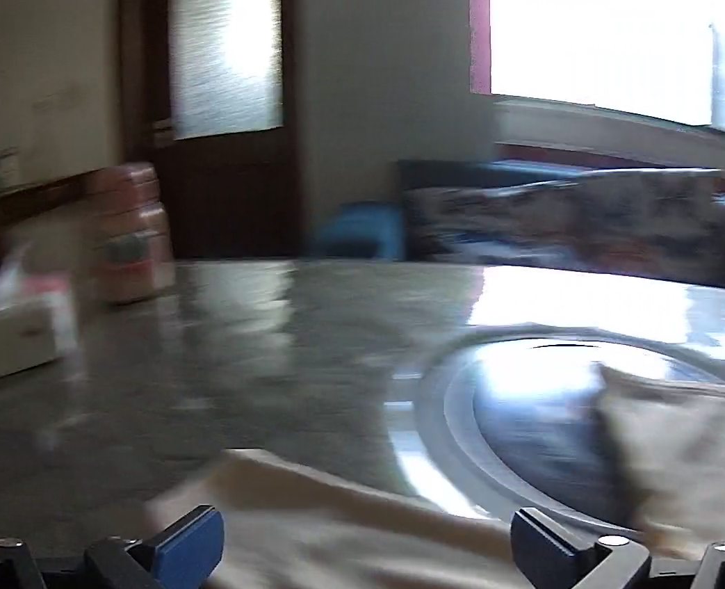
### Which is at less depth: pixel (707, 510) or pixel (559, 405)?
Options: pixel (707, 510) | pixel (559, 405)
pixel (707, 510)

### Estimate the camera's range to pixel (580, 76).
Options: 528 cm | 1117 cm | 2366 cm | 249 cm
249 cm

### Tell me the distance between the camera and pixel (241, 140).
Options: 148 cm | 223 cm
223 cm

### I want to know how far pixel (473, 66) is from the camera.
Options: 882 cm | 191 cm | 411 cm | 89 cm
191 cm

### From where this photo was taken, how far away is pixel (397, 115)?
Options: 55 cm | 29 cm | 198 cm | 105 cm
198 cm

### Find the depth of pixel (199, 222).
Options: 233 cm | 447 cm
233 cm

